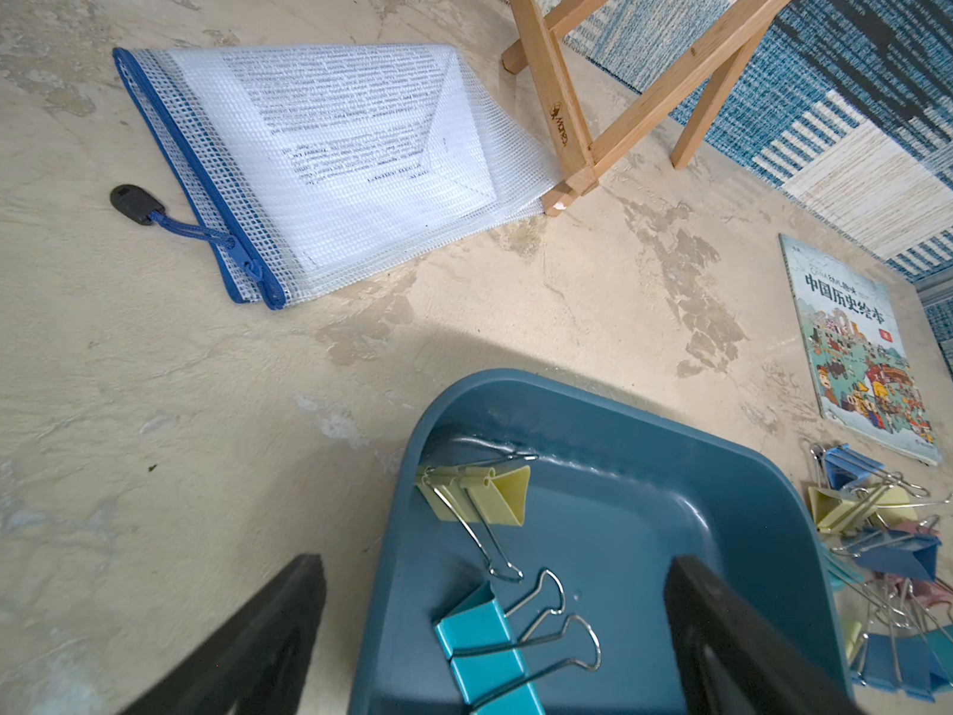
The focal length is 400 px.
Input: Please state whether the teal binder clip seen at (485, 659) is down or up from the yellow clip seen at (497, 490) in the image frame.
Output: Down
Input: Quick check: if the gripper pushes 8.1 centimetres straight ahead, do the fingertips go beyond the teal binder clip seen at (485, 659)? Answer yes or no.
Output: Yes
